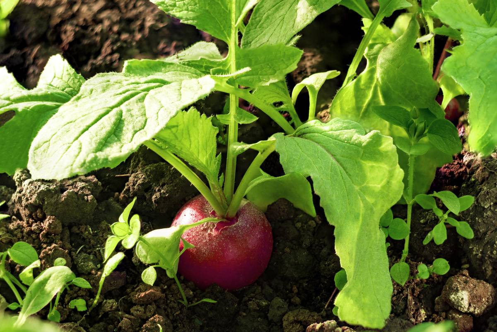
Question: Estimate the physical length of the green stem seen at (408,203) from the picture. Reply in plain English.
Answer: Judging from the image, the green stem seen at (408,203) is about 40 mm long.

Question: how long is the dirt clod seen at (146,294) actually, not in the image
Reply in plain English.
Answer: The real-world length of the dirt clod seen at (146,294) comes to approximately 12 mm.

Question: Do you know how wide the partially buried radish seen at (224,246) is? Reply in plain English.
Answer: From the image, the width of the partially buried radish seen at (224,246) is estimated at 34 mm.

